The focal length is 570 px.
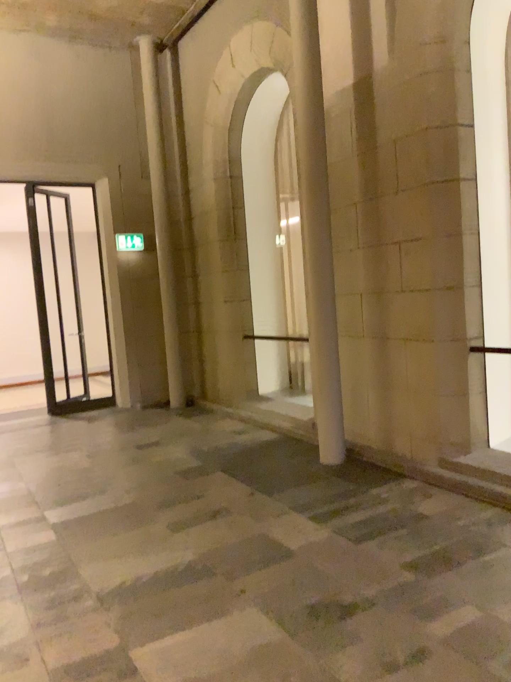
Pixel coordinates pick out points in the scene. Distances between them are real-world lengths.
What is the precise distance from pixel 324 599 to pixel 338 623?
0.67ft

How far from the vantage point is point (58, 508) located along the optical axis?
4.11 m

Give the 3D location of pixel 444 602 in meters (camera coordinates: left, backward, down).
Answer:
(-0.86, -2.57, 1.22)

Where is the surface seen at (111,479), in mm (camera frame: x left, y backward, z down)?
(1182, -4703, 1209)

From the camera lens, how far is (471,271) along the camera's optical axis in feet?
13.8

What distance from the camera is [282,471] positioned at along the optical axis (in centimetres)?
460

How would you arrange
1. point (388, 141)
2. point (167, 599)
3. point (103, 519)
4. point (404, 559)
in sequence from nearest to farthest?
point (167, 599) → point (404, 559) → point (103, 519) → point (388, 141)

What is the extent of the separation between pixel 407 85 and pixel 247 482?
3251mm

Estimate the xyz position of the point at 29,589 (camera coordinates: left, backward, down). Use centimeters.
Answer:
(117, -296, 133)

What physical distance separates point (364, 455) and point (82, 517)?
242cm

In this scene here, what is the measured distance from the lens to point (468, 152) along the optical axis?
4.20m

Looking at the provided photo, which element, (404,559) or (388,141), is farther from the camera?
(388,141)

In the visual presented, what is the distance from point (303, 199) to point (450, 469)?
2327 mm

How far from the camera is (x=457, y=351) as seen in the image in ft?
13.9

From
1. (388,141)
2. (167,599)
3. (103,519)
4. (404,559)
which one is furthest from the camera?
(388,141)

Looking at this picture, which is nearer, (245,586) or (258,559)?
(245,586)

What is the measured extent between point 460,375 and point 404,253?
103cm

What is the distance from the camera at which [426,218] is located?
13.9 ft

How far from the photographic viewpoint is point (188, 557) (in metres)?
3.21

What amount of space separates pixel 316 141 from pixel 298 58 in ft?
2.10

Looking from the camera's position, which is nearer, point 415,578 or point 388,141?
point 415,578

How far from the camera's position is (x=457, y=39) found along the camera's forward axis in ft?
13.2

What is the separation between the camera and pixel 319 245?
457 cm
